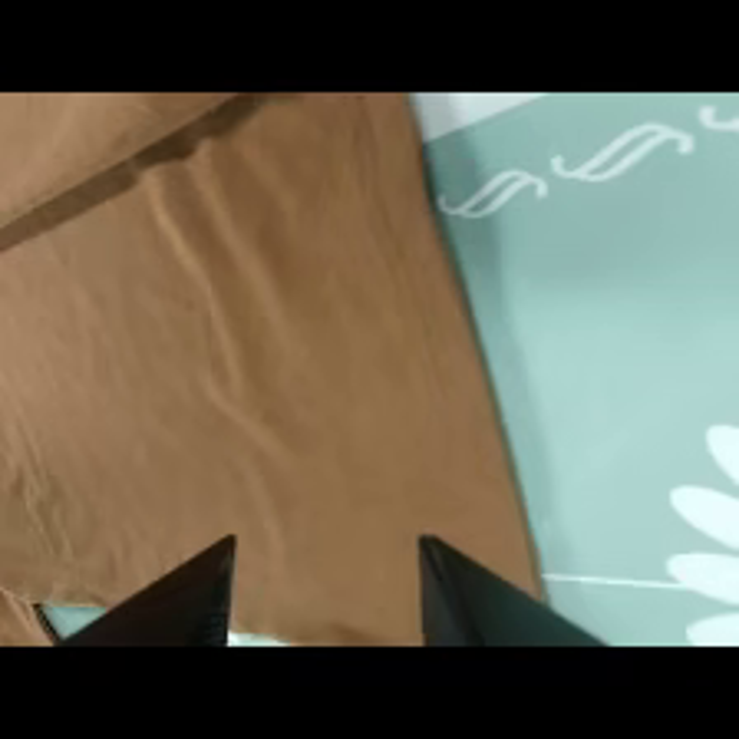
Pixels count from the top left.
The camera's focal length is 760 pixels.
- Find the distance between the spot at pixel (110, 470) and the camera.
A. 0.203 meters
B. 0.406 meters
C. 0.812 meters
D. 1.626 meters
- B.
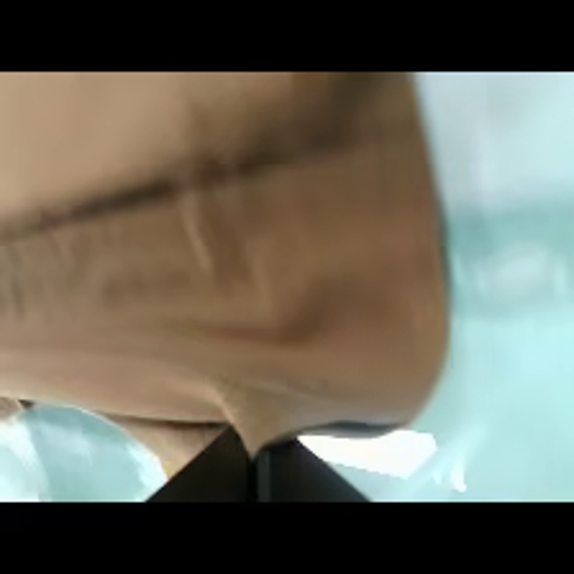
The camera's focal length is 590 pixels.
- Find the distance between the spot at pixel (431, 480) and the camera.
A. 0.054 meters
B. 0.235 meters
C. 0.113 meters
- B.
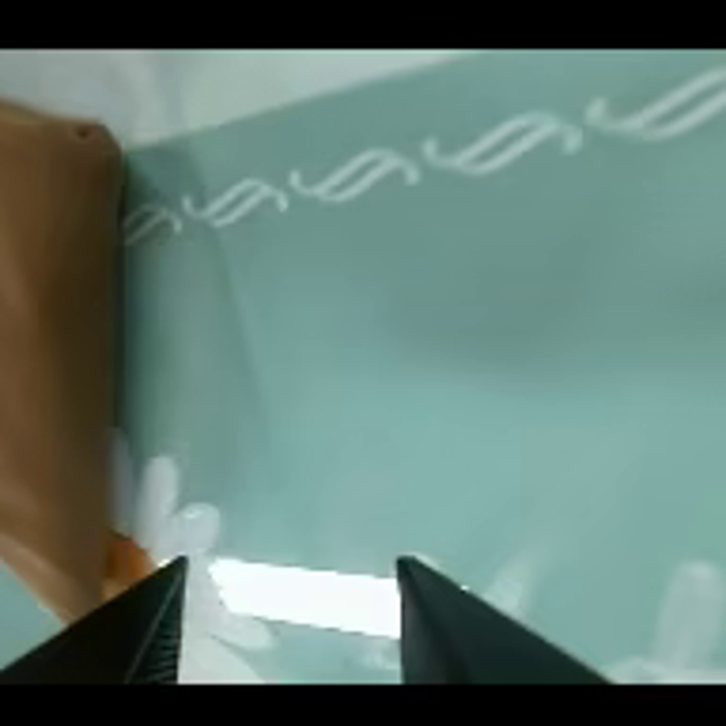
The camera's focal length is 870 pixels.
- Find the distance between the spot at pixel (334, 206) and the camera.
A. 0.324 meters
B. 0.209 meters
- B.
